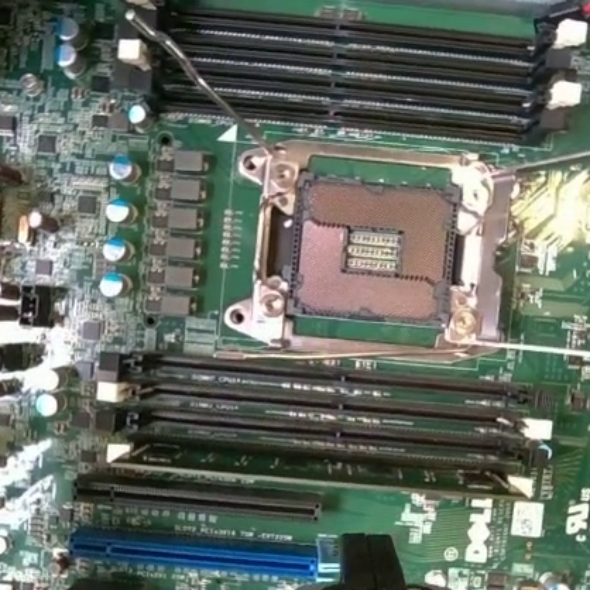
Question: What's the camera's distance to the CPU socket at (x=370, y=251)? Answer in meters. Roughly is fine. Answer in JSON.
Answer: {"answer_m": 0.21}

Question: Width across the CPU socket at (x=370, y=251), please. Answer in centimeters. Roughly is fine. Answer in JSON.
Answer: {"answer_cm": 6}

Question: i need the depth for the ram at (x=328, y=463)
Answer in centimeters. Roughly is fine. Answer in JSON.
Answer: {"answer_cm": 20}

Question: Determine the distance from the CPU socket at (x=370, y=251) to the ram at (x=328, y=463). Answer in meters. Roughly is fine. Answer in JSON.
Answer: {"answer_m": 0.08}

